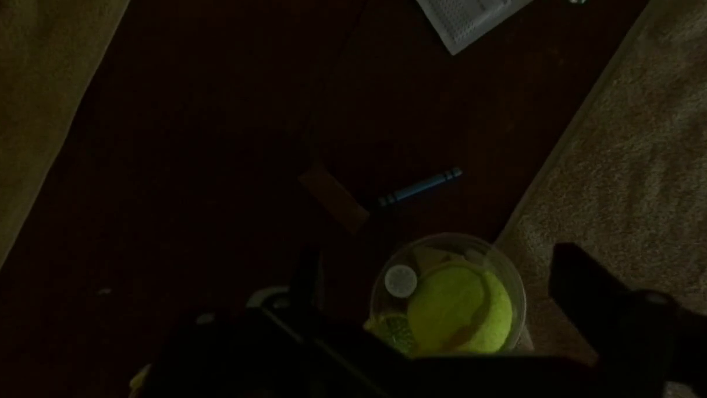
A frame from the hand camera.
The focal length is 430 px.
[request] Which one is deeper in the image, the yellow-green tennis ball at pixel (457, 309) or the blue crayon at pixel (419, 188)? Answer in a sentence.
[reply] The blue crayon lies farther out.
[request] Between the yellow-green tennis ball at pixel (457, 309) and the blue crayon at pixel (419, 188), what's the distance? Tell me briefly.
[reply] Just about 13.5cm.
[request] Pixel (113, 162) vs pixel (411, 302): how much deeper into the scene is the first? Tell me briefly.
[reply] Estimated 9.9cm.
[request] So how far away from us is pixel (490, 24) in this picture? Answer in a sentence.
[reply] The depth is 34.5cm.
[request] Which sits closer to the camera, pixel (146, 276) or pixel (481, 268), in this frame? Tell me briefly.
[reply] Should be pixel (481, 268).
